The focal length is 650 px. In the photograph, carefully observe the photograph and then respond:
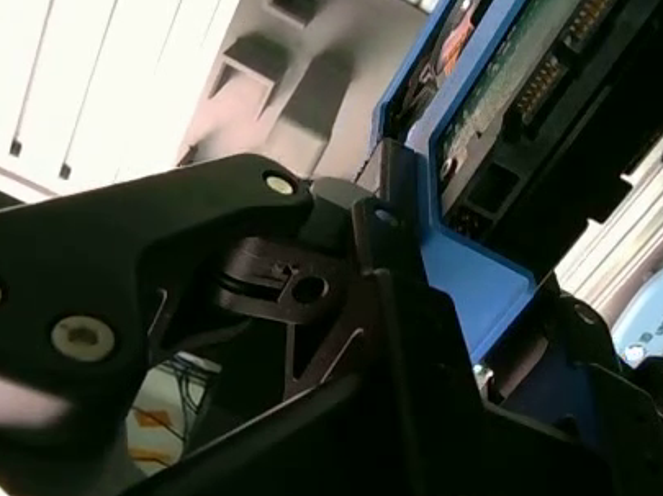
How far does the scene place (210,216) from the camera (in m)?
0.096

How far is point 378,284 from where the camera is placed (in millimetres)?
94

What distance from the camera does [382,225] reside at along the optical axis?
0.114 meters

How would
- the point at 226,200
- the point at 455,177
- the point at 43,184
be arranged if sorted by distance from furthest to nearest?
the point at 43,184 → the point at 455,177 → the point at 226,200

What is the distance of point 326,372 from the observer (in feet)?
0.329

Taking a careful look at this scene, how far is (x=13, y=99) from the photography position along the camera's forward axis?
512mm

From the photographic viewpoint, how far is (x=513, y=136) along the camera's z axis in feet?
0.392

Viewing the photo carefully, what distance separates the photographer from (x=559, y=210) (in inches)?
4.83

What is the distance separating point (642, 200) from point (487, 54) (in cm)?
39.7

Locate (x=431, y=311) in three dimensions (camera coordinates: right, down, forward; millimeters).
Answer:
(14, 9, 92)

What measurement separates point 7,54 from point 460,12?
409mm

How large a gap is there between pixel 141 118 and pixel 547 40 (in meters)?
0.433

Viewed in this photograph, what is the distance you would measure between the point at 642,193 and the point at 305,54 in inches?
10.82

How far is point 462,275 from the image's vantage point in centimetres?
12.6

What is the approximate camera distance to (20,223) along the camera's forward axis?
3.22 inches

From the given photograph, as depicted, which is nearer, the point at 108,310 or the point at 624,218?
the point at 108,310

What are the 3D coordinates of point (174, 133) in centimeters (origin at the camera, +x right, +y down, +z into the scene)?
(-11.8, -8.7, 50.7)

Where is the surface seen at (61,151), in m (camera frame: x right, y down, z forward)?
(-0.209, -0.075, 0.529)

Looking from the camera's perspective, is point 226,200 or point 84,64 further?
point 84,64

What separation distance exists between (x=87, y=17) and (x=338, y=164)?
20.1 centimetres

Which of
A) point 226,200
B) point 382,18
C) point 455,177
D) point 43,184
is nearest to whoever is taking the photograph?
point 226,200

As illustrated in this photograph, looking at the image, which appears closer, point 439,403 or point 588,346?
point 439,403

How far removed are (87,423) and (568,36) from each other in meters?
0.096
